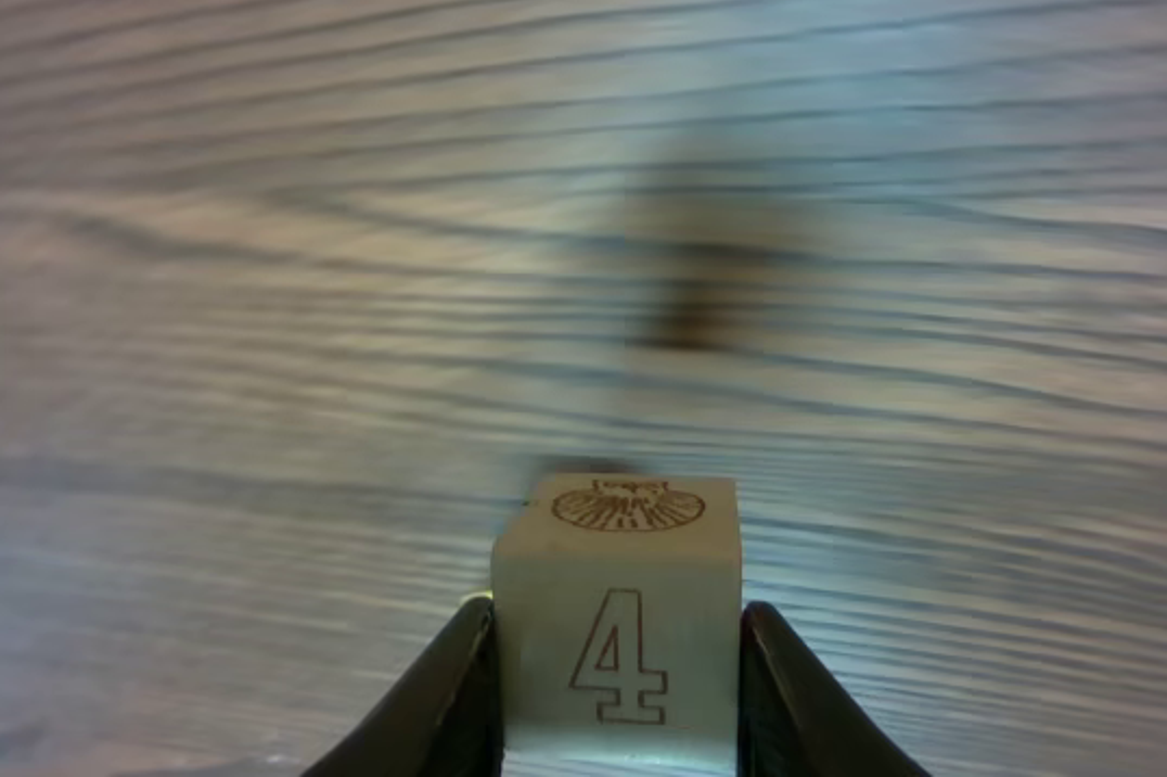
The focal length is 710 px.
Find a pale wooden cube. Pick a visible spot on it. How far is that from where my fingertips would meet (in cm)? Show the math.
Where the fingertips would meet: at (616, 641), depth ≈ 9.5 cm
Pale wooden cube: at (617, 552), depth ≈ 8.4 cm
Ahead = object depth − fingertip depth = 8.4 − 9.5 = -1.1 cm
Right of the fingertips ≈ 0.0 cm
Down from the fingertips ≈ -1.5 cm
Distance = √(ahead² + right² + down²) = √((-1.1)² + 0.0² + (-1.5)²) = 1.9 cm
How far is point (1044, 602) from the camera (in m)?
0.159
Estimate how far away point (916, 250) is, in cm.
14.7
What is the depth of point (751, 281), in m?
0.154
